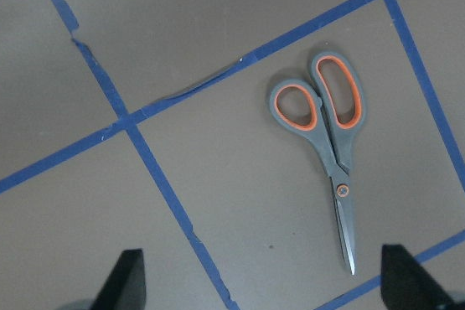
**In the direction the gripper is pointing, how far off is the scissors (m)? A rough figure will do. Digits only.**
0.17

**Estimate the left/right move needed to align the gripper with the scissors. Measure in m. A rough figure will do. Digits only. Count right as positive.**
0.07

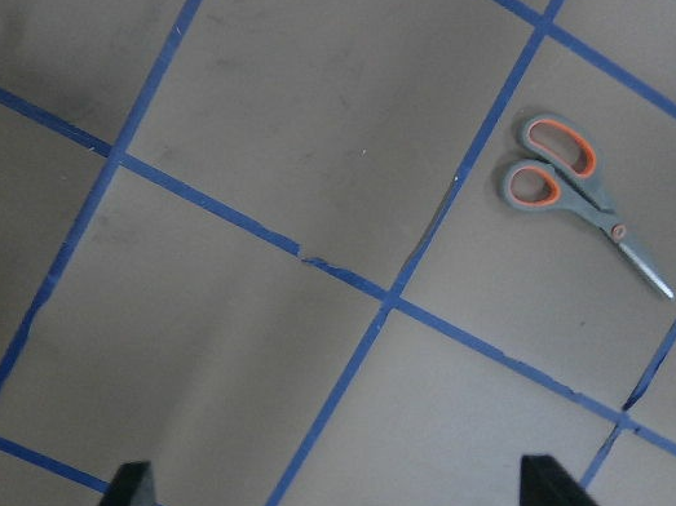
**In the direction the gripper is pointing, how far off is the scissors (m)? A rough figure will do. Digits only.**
0.33

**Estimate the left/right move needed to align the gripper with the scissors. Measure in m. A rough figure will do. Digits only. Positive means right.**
0.22

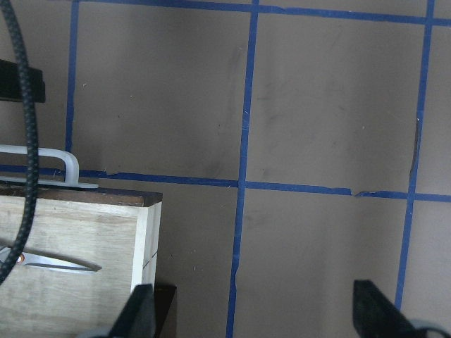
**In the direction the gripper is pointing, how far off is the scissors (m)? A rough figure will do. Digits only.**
0.18

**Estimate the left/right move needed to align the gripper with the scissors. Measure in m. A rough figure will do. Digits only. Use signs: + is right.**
-0.22

